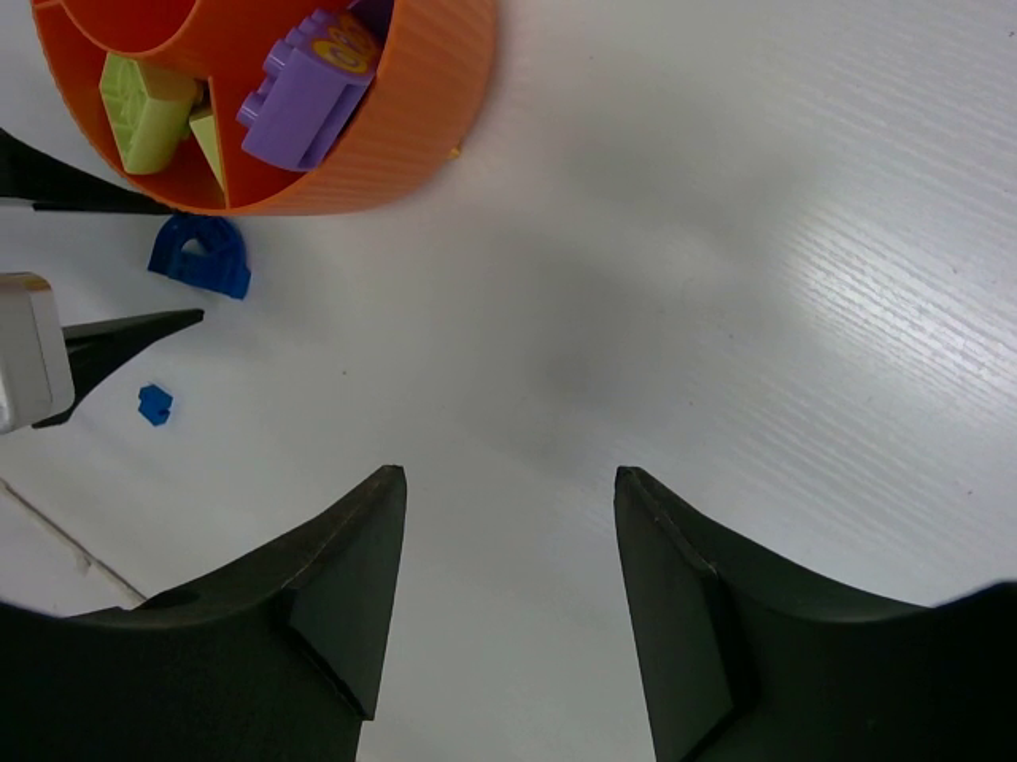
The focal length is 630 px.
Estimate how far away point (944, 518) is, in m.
0.240
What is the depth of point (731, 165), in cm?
23.8
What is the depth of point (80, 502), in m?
0.418
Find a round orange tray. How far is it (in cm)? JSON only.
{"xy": [421, 103], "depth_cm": 20.4}
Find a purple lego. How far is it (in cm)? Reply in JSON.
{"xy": [320, 70], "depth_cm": 15.7}
